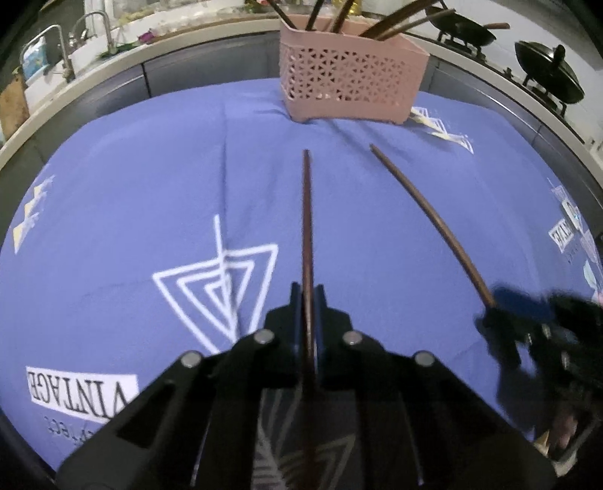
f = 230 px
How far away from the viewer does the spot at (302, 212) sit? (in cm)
About 16.0 cm
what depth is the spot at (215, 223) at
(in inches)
About 5.9 in
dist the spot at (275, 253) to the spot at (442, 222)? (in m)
About 0.134 m
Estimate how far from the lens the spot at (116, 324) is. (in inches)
About 4.1 in
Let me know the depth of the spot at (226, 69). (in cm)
About 51.8 cm
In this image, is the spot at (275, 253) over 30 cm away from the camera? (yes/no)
No
